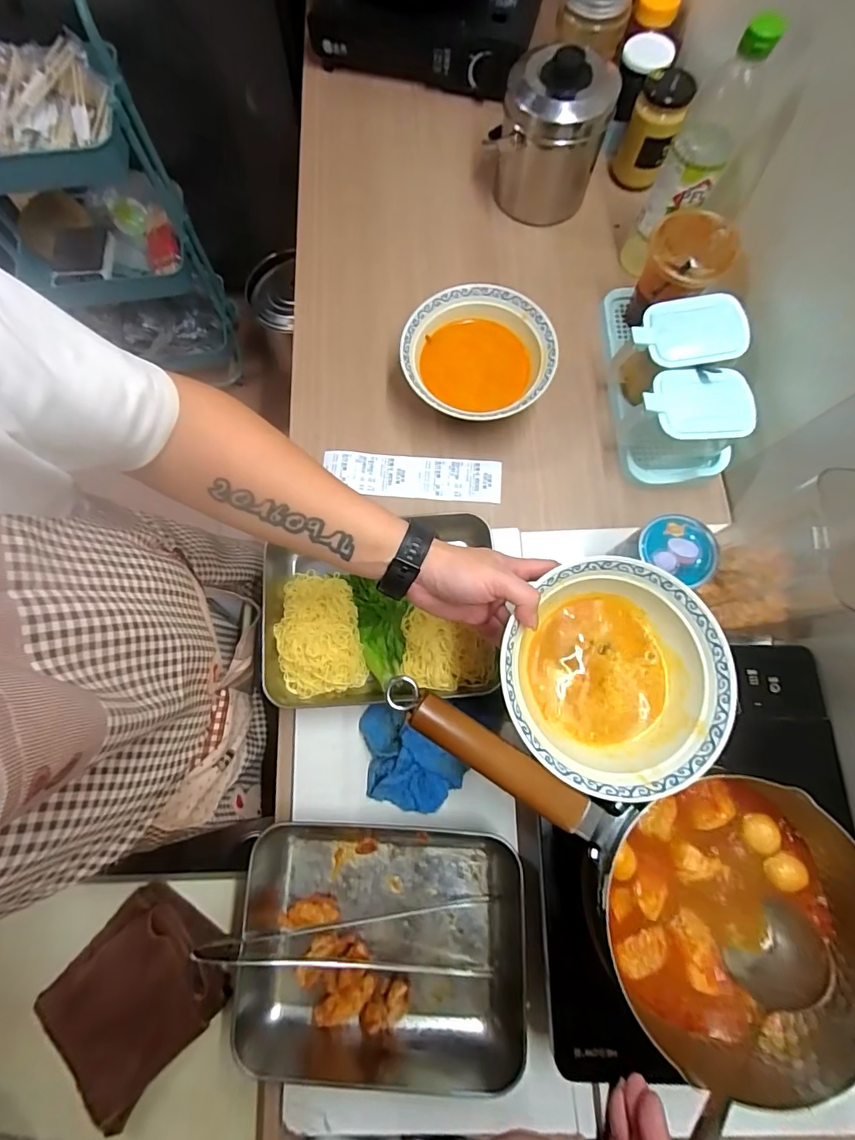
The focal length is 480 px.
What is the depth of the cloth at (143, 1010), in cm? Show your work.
Endpoints: (220, 929), (77, 1090)
Actual span ~ 22.8 cm
Span in pixels = sqrt((220 - 77)**2 + (1090 - 929)**2) = 215 px
Depth = focal length * actual span / span in pixels = 480 * 22.8 / 215 = 50.9 cm
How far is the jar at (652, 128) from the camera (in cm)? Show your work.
Endpoints: (679, 67), (624, 190)
Actual span ~ 19.2 cm
Span in pixels = sqrt((679 - 624)**2 + (190 - 67)**2) = 135 px
Depth = focal length * actual span / span in pixels = 480 * 19.2 / 135 = 68.3 cm
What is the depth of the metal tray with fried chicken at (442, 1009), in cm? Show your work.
Endpoints: (234, 972), (524, 972)
Actual span ~ 27.4 cm
Span in pixels = 524 - 234 = 290 px
Depth = focal length * actual span / span in pixels = 480 * 27.4 / 290 = 45.4 cm
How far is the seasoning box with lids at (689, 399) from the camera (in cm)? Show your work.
Endpoints: (680, 299), (680, 484)
Actual span ~ 22.6 cm
Span in pixels = 484 - 299 = 185 px
Depth = focal length * actual span / span in pixels = 480 * 22.6 / 185 = 58.6 cm
